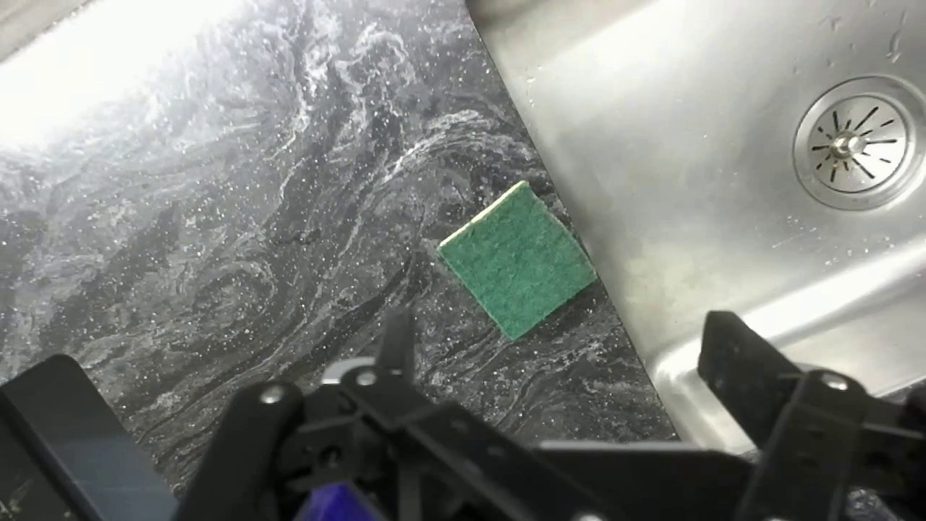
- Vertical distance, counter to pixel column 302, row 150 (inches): 0
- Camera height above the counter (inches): 13
